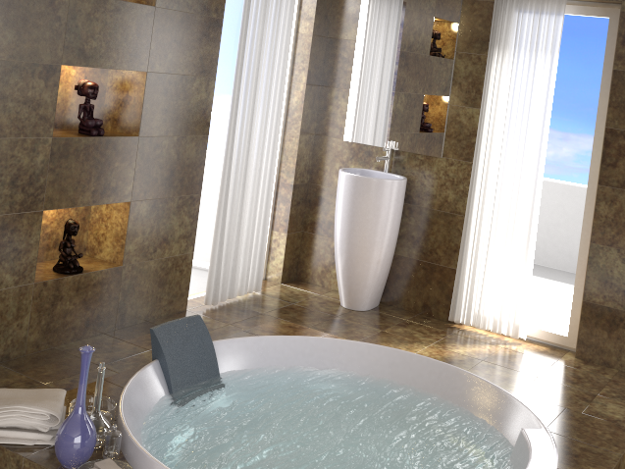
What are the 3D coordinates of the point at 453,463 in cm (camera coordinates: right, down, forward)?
(57, 90, 358)

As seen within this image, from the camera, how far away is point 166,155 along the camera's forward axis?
4897mm

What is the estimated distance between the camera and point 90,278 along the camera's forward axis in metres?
4.64

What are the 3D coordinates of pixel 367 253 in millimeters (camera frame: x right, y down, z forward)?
(359, 116, 5608)

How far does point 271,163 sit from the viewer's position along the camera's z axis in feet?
18.7

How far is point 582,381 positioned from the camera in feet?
16.2

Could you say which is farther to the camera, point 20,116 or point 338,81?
point 338,81

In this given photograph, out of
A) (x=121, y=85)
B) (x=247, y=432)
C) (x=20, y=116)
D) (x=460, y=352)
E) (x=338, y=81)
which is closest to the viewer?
(x=247, y=432)

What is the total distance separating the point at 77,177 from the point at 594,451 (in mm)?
2739

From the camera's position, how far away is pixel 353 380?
14.2 feet

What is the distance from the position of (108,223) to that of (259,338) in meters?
1.13

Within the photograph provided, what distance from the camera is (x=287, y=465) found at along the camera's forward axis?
3409 millimetres

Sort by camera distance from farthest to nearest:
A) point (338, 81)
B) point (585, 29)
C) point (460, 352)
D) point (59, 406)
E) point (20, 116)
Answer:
point (585, 29)
point (338, 81)
point (460, 352)
point (20, 116)
point (59, 406)

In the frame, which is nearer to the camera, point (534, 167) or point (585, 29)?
point (534, 167)

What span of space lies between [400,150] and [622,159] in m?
1.49

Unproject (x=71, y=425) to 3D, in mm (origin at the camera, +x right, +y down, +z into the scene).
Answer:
(-809, 625, 3093)

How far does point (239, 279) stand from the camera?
5.72 m

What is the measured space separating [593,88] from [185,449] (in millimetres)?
18049

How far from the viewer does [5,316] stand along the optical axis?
424 cm

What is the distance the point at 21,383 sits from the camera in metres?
4.08

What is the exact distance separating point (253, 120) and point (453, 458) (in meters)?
2.61

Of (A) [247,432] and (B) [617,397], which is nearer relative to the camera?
(A) [247,432]

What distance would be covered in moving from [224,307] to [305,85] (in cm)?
162
